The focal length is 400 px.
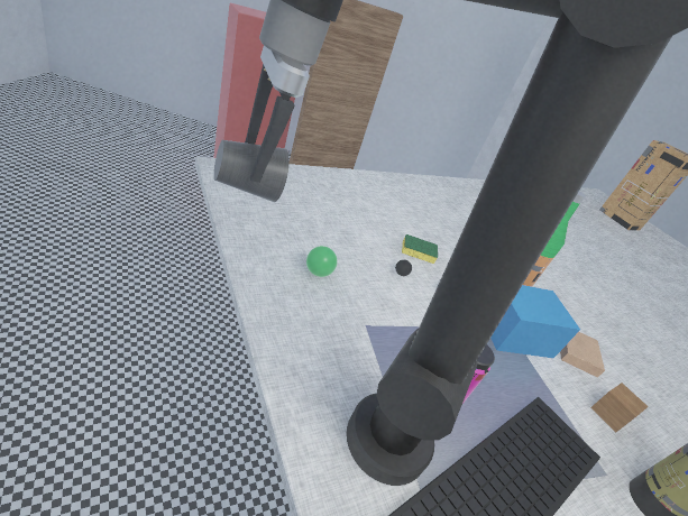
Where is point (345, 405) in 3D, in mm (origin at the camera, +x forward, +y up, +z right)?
(642, -235, 2)

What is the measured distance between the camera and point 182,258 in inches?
77.89

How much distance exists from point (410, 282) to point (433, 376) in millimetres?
501

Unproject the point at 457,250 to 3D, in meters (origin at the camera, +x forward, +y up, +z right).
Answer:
(0.407, 0.007, 0.115)

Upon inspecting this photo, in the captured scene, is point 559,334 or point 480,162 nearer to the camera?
point 559,334

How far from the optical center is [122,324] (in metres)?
1.595

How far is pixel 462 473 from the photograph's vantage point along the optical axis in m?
0.589

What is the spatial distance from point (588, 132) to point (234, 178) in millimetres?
377

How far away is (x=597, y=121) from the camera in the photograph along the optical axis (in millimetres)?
295

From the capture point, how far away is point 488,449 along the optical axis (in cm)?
63.4

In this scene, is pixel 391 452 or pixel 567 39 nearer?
pixel 567 39

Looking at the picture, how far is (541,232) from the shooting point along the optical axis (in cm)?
35.2

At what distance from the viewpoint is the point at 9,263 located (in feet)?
5.483

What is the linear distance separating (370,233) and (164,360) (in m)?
0.986

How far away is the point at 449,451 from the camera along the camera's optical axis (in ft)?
2.068

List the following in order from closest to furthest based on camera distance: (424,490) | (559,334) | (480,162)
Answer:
(424,490), (559,334), (480,162)

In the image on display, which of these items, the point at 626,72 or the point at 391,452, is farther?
the point at 391,452

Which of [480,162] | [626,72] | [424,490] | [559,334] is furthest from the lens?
[480,162]

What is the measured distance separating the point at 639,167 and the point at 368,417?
1.680 meters

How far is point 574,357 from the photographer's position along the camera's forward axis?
34.19 inches

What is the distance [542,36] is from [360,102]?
0.819m

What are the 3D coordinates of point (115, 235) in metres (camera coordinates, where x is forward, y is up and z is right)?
(1.974, 0.113, -1.120)

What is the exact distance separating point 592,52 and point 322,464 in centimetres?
55.2
